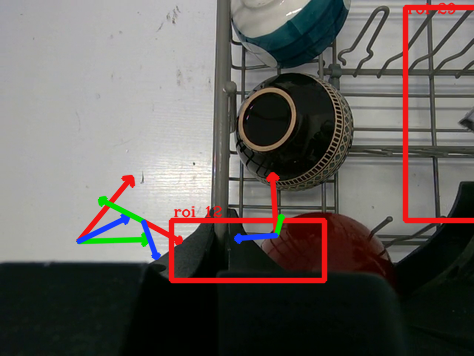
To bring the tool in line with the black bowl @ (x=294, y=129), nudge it right.
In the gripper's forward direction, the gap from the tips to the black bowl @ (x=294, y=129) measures 92 millimeters.
